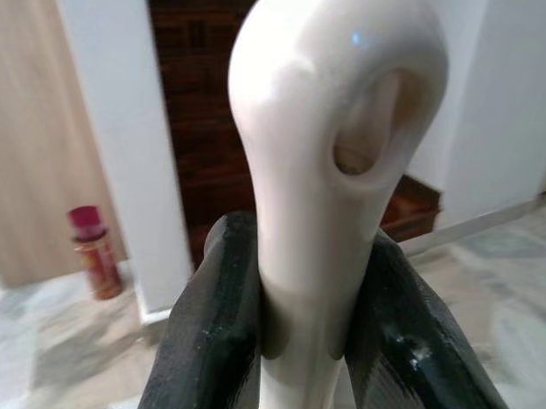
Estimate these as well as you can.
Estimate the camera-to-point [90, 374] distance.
Depth: 895 mm.
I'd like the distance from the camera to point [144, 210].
The depth is 837 mm.
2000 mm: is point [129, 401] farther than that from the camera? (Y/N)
N.
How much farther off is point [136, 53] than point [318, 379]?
670 mm farther.
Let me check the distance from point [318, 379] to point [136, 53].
Just about 817 mm.
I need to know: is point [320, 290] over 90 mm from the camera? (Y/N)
N.
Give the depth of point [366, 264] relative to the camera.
Maybe 65 mm.
